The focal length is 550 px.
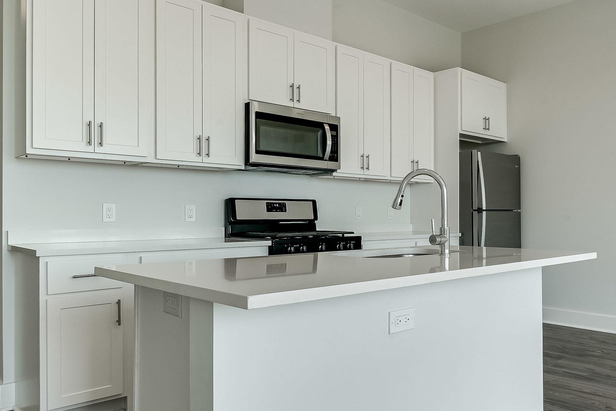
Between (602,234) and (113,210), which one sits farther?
(602,234)

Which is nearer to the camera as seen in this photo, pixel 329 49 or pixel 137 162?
pixel 137 162

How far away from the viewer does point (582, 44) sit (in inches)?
182

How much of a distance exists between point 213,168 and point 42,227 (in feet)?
3.20

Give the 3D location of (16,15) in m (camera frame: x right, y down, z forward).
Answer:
(-1.48, -0.99, 3.40)

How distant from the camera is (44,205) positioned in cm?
337

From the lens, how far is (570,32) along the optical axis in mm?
4731

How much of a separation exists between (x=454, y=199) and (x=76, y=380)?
10.8ft

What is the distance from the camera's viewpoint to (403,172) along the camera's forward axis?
4.68 meters

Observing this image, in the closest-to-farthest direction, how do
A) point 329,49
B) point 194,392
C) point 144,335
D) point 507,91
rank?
point 194,392 → point 144,335 → point 329,49 → point 507,91

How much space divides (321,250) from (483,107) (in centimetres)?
234

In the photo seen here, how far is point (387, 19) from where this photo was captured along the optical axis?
16.8ft

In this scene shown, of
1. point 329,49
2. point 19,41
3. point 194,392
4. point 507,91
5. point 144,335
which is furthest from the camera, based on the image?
point 507,91

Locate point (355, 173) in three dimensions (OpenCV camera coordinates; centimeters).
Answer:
(40, -24, 435)

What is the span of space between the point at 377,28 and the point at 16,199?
315 centimetres

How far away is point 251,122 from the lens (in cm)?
366

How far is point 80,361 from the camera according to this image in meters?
2.94

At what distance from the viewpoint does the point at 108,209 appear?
3529 millimetres

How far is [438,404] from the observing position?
1814 mm

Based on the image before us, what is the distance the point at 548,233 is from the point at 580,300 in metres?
0.69

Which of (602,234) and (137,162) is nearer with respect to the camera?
(137,162)

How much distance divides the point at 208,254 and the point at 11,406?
1.25m

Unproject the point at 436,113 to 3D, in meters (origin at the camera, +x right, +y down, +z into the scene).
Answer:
(1.20, -0.85, 5.01)
